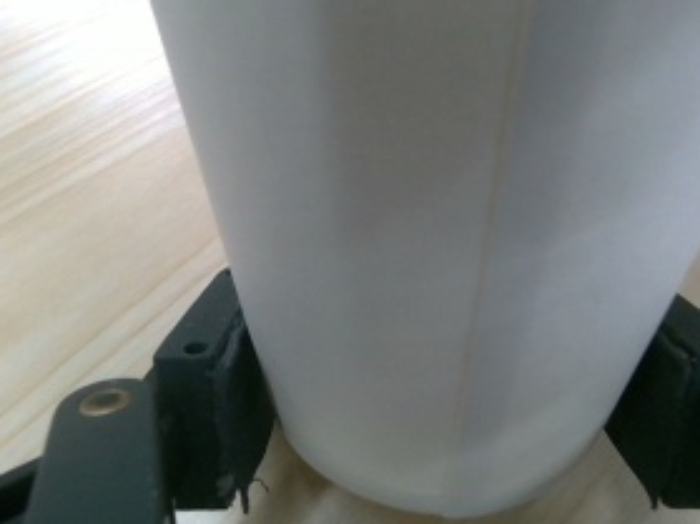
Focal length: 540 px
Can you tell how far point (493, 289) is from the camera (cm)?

5.0

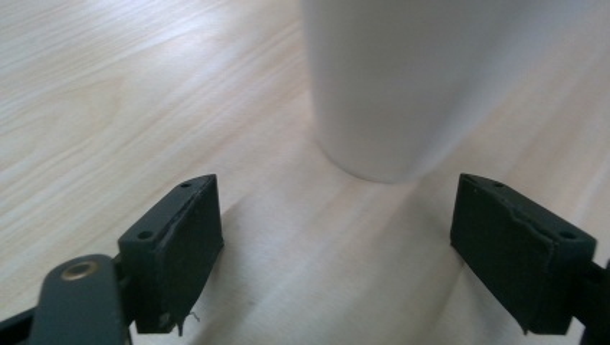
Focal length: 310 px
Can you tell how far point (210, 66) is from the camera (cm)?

14.7

